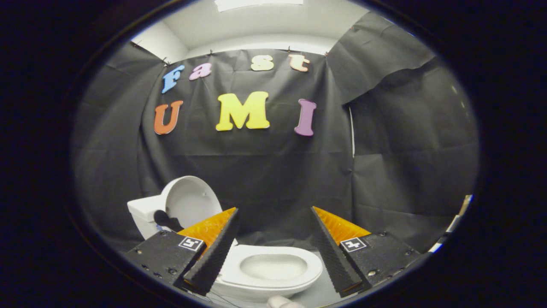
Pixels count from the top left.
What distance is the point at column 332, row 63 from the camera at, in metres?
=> 0.877 metres
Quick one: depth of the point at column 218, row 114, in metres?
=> 0.951 metres
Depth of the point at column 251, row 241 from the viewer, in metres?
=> 1.006 metres
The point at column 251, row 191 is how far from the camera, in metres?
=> 1.007 metres
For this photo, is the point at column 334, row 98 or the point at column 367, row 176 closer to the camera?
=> The point at column 367, row 176
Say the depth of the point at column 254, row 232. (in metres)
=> 1.029 metres
